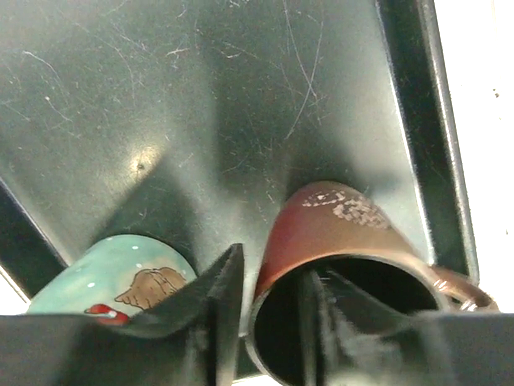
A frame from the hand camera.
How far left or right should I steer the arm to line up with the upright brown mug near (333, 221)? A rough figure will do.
Just about 2 cm to the right.

